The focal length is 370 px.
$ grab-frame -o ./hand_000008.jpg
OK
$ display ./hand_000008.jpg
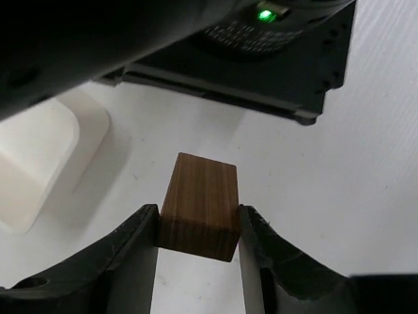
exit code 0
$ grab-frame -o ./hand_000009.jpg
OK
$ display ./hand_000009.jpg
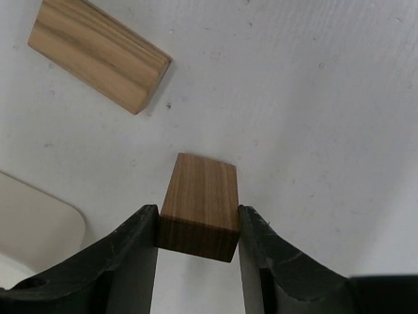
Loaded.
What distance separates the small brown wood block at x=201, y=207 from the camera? 14.3 centimetres.
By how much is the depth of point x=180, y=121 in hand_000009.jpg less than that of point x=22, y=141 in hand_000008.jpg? 11.2 centimetres.
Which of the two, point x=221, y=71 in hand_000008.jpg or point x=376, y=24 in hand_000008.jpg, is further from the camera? Point x=376, y=24 in hand_000008.jpg.
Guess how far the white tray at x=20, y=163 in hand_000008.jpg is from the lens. 30.0 centimetres.
